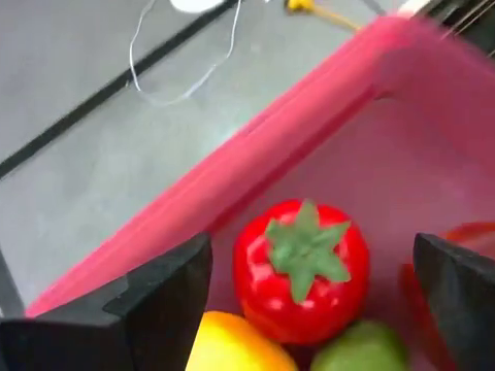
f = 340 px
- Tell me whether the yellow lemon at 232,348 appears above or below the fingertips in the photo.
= below
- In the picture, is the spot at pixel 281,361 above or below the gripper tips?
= below
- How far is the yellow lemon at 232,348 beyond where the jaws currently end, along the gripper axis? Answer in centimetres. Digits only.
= 2.1
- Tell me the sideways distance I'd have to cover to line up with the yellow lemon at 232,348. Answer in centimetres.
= 3.4 to the left
